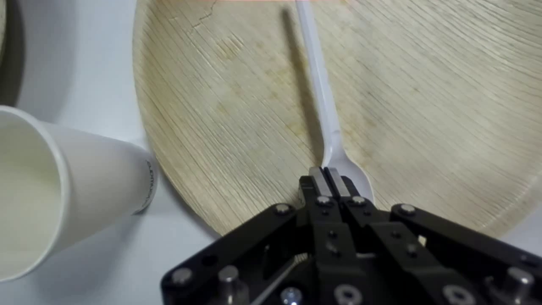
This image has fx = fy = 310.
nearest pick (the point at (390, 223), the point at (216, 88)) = point at (390, 223)
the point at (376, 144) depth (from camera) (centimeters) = 19.2
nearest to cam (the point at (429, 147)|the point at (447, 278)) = point at (447, 278)
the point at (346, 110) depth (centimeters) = 19.4
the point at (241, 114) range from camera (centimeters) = 20.4
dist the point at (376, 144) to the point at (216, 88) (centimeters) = 10.9
